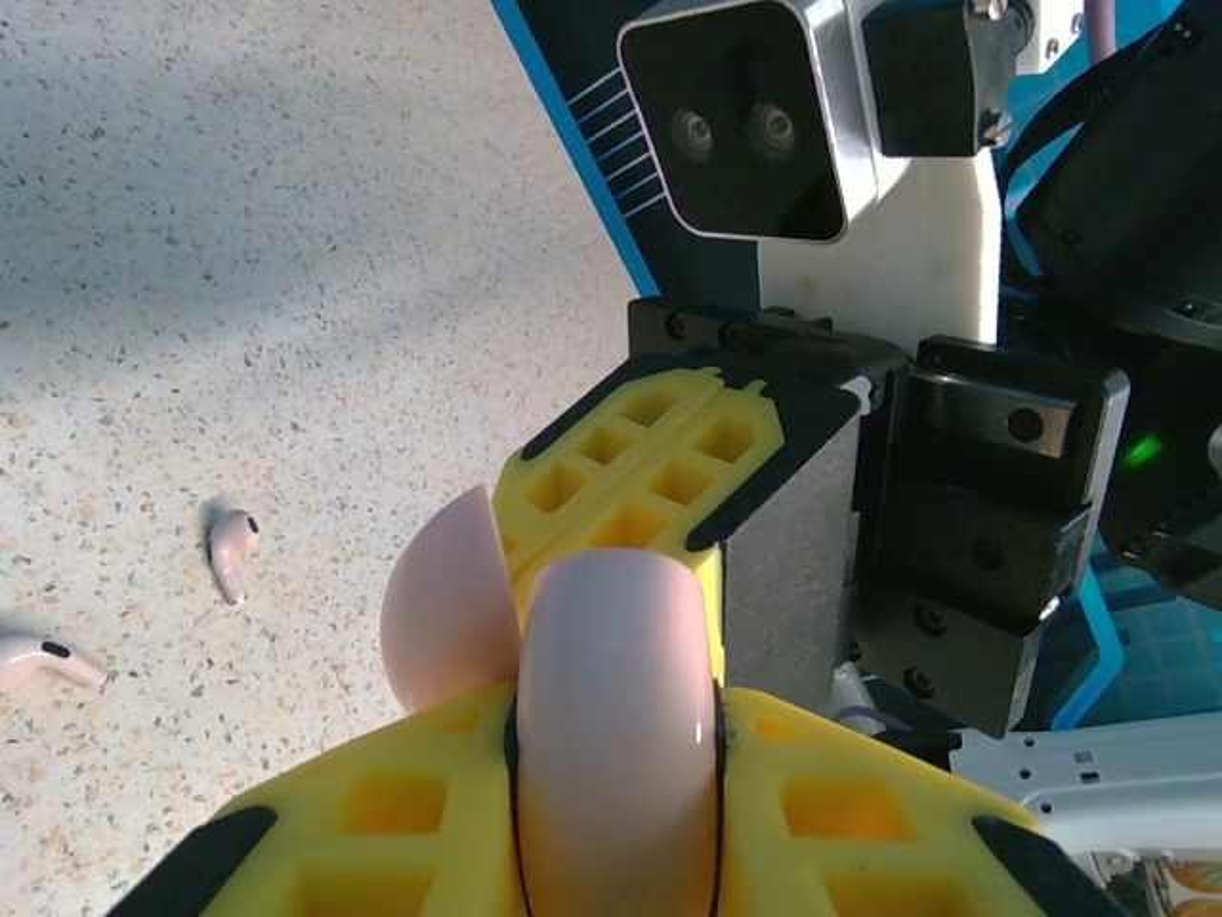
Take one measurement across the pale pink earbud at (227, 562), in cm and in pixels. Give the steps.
True size ≈ 2.9 cm
Edge pixels: (221, 591), (240, 510)
Size in pixels = √((240 − 221)² + (591 − 510)²) = 83 px
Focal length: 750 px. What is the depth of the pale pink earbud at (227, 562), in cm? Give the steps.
Distance = focal length × true size ÷ size in pixels = 750 × 2.9 ÷ 83 = 26.2 cm
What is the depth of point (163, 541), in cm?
24.9
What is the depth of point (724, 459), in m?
0.127
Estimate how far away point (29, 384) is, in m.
0.230
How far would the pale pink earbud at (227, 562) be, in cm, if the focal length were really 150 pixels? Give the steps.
Distance = focal length × true size ÷ size in pixels = 150 × 2.9 ÷ 83 = 5.2 cm
